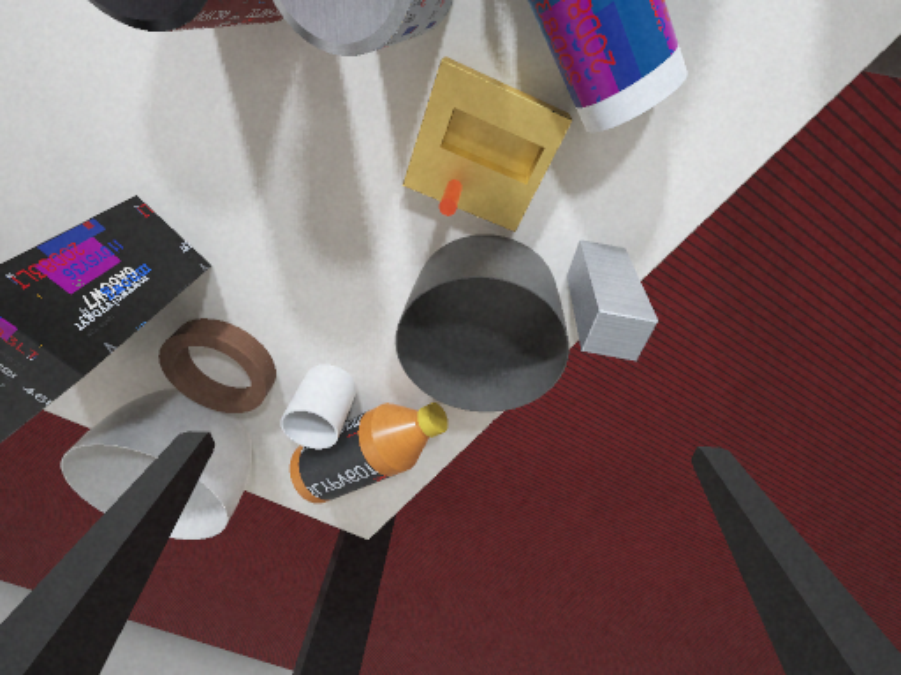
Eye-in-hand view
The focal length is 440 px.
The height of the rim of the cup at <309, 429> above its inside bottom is 5.7cm.
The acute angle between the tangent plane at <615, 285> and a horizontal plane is 90 degrees.
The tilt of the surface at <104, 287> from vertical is 0 degrees.
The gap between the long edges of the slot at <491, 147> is 2.5cm.
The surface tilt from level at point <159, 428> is 86 degrees.
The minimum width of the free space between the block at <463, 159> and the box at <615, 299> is 5.0cm.
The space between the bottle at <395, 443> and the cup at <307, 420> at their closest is 0.6cm.
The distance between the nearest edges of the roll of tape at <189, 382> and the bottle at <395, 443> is 6.4cm.
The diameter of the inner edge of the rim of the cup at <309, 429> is 5.0cm.
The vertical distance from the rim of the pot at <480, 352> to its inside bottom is 6.2cm.
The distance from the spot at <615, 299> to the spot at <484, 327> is 13.4cm.
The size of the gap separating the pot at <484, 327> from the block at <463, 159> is 1.3cm.
